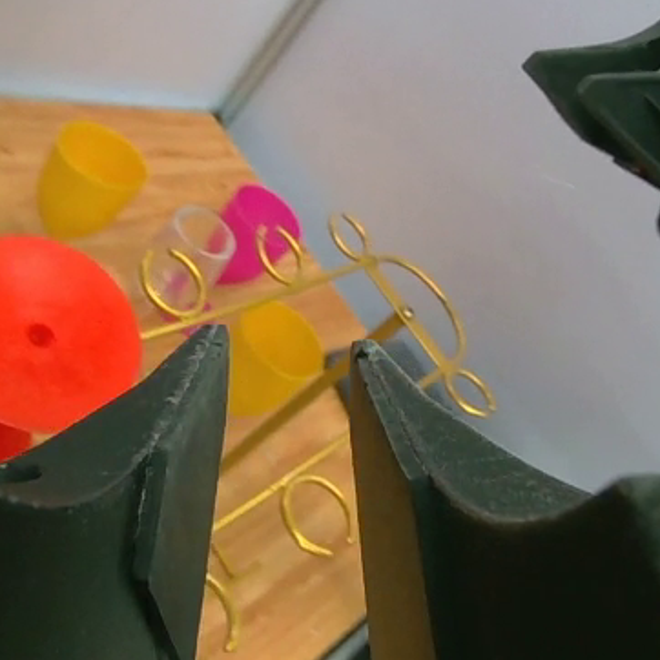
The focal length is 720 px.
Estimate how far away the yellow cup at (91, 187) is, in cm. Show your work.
Actual span ~ 7.7 cm
Endpoints: (44, 164), (125, 205)
Span in the image = sqrt((125 - 44)**2 + (205 - 164)**2) = 91 px
Distance = focal length * actual span / span in the image = 720 * 7.7 / 91 = 60.9 cm
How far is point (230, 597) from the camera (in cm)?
60.5
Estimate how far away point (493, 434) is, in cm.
95.4
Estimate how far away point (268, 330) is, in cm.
64.4
